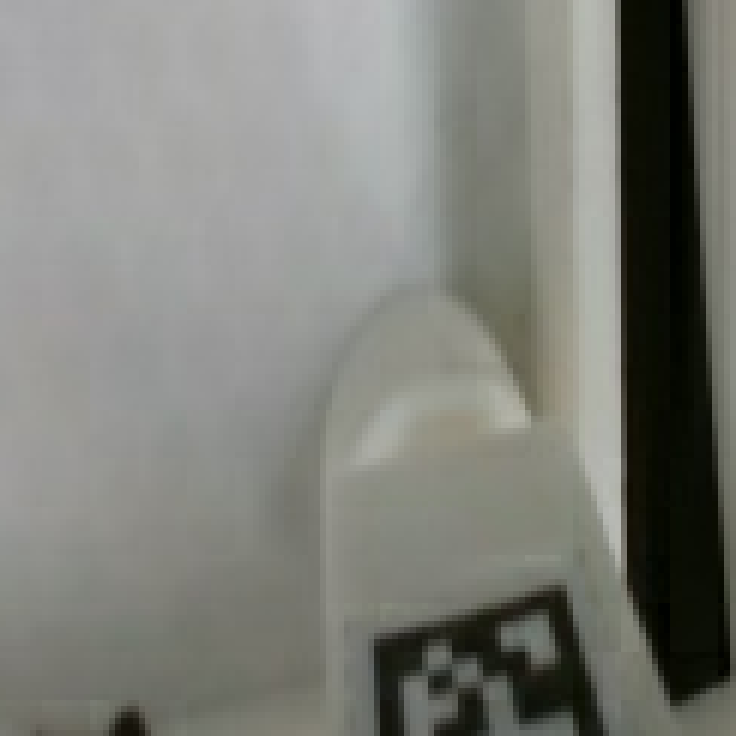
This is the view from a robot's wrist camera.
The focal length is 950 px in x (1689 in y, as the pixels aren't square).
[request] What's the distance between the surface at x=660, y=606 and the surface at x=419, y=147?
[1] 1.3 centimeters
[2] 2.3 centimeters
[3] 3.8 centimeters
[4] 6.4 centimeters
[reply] [4]
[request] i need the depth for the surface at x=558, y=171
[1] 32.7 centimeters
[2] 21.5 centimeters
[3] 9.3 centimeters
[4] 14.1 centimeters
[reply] [4]
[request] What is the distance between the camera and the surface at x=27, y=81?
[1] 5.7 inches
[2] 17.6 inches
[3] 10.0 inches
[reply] [1]
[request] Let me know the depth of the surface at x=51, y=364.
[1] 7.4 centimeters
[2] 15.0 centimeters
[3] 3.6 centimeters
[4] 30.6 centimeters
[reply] [2]
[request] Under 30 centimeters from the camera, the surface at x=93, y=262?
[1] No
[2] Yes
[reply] [2]
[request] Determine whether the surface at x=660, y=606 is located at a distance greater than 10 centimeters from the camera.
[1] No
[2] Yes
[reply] [2]
